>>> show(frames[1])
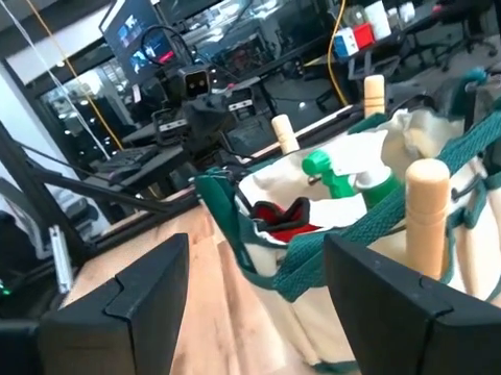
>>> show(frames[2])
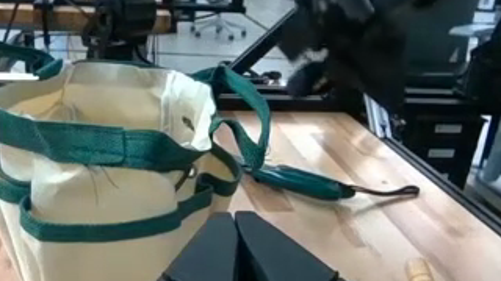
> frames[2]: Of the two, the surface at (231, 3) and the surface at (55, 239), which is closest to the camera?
The surface at (55, 239)
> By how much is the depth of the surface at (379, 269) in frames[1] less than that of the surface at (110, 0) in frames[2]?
59.3 centimetres
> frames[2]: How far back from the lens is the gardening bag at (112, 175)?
18.1 centimetres
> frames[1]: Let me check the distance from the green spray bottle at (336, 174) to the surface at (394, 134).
8.6 centimetres
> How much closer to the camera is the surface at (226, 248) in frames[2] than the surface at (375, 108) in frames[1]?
22.9 centimetres
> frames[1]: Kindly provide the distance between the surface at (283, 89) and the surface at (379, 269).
434.8 centimetres
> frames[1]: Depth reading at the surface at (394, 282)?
7.3 centimetres
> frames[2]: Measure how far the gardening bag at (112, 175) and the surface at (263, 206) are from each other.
33.8 centimetres
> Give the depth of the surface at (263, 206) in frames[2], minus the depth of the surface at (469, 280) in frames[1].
29.9 centimetres
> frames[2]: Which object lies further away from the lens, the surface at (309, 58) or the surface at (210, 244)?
The surface at (309, 58)
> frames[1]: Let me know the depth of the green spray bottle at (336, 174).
23.3 centimetres
